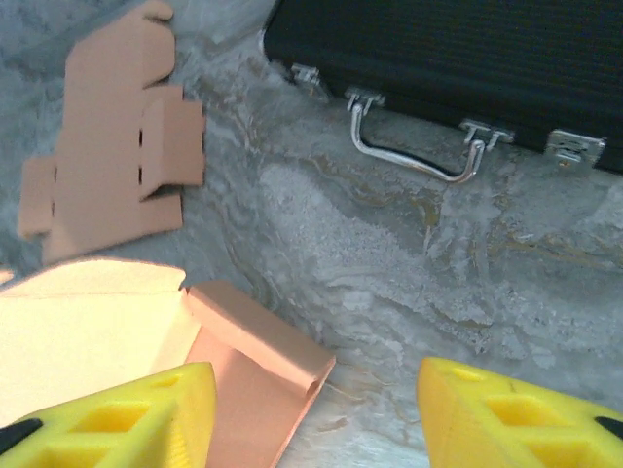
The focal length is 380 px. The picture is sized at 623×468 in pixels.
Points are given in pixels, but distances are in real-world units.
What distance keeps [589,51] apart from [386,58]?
112mm

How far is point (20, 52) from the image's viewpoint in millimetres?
626

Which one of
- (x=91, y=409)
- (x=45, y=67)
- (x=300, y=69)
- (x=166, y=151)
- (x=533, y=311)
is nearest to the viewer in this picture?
(x=91, y=409)

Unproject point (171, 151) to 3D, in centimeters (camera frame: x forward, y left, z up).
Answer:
(38.0, 14.2, 8.3)

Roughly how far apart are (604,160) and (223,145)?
0.31 meters

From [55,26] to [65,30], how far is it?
0.01m

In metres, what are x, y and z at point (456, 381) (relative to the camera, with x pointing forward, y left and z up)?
(0.076, -0.029, -0.030)

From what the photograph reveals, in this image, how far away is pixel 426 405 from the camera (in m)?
0.09

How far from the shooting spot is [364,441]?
0.869 feet

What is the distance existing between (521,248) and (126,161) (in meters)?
0.39

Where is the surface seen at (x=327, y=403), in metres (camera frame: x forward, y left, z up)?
(0.282, -0.011, -0.125)

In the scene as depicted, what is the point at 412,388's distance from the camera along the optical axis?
0.26 m

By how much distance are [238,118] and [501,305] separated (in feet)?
0.96

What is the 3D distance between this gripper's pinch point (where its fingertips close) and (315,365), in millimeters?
145

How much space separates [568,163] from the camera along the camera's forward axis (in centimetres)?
22.4

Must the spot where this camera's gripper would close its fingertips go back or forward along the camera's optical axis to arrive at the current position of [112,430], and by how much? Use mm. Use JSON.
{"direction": "back", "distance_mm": 21}

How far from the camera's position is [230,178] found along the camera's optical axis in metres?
0.37

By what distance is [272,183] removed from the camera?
1.146ft

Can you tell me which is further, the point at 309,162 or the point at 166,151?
the point at 166,151

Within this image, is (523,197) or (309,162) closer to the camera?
(523,197)

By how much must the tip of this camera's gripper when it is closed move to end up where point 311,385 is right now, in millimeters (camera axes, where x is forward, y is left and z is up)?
(136, 2, -56)

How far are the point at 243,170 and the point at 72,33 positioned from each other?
0.43 m

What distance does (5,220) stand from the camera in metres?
0.53

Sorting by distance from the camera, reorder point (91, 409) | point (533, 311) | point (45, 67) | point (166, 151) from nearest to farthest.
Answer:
1. point (91, 409)
2. point (533, 311)
3. point (166, 151)
4. point (45, 67)

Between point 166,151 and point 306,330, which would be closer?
point 306,330

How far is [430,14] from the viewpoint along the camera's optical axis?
24.4 cm

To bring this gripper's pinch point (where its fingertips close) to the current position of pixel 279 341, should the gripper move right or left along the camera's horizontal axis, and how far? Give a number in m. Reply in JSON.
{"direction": "left", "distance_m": 0.022}
